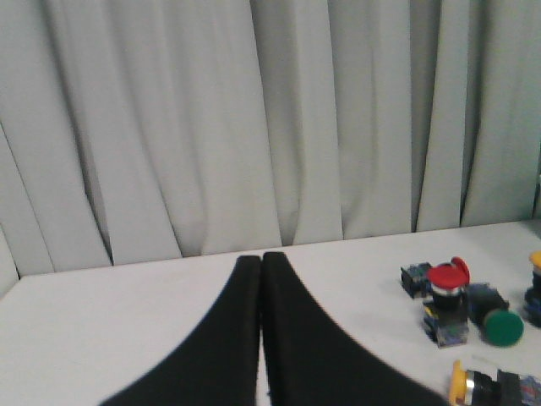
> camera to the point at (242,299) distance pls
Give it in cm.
9.4
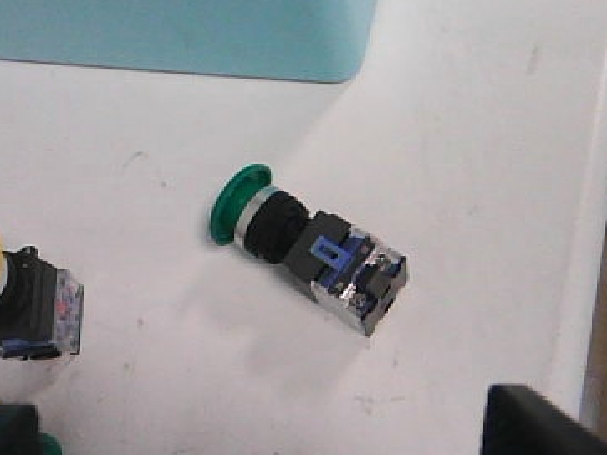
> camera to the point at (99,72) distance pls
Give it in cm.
41.2
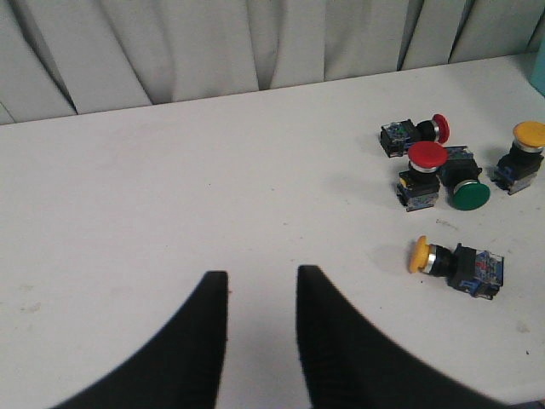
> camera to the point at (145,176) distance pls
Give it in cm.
52.7
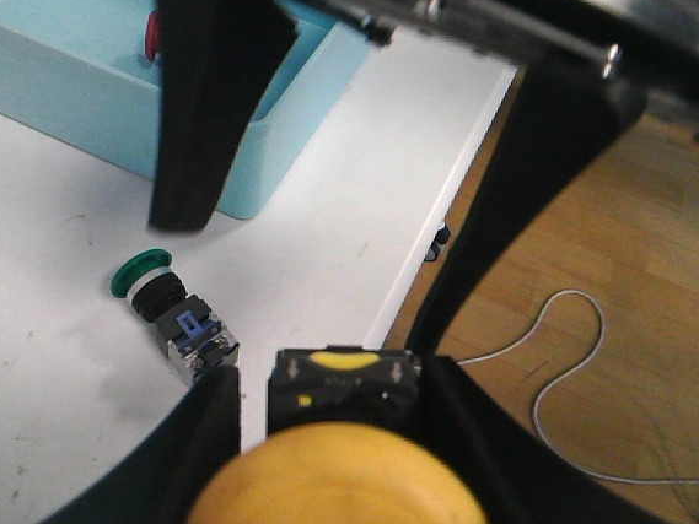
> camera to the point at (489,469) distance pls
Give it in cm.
7.6
